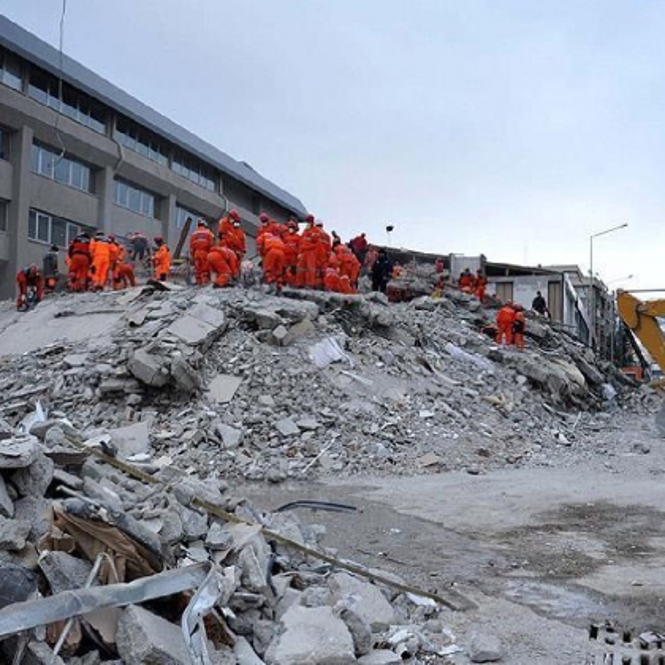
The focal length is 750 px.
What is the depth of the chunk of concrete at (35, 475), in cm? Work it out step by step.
Opposite edges: (38, 454), (38, 498)
Real span ~ 24.0 cm
Span in the image = 498 - 454 = 44 px
Depth = focal length * real span / span in the image = 750 * 24.0 / 44 = 409.1 cm
